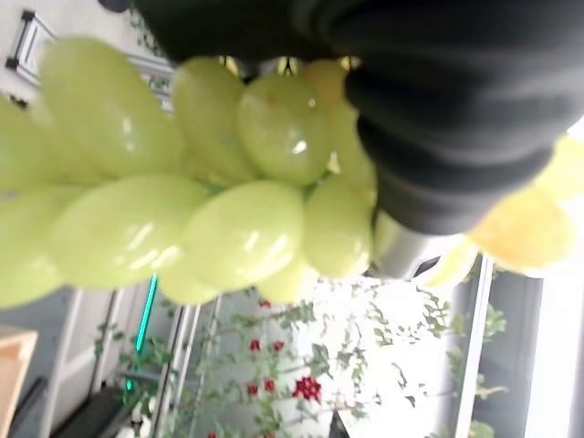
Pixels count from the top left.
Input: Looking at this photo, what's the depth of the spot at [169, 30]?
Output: 7.8 cm.
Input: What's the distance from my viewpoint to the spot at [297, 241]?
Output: 8.1 cm.
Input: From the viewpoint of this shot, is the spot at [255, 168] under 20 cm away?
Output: Yes.
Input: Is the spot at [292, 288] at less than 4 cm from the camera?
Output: No.
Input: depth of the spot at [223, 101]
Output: 8.2 cm.
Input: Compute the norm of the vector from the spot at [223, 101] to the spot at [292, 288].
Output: 6.2 cm.
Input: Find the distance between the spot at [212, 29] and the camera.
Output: 7.7 cm.
